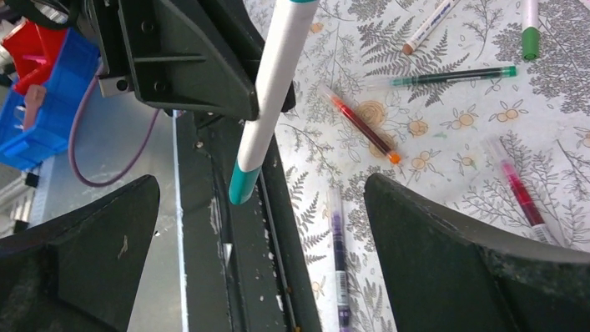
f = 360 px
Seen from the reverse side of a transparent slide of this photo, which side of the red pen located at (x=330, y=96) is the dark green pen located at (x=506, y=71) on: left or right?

left

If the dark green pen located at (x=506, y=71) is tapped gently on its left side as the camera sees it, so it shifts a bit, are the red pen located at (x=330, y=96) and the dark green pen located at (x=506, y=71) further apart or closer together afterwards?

further apart

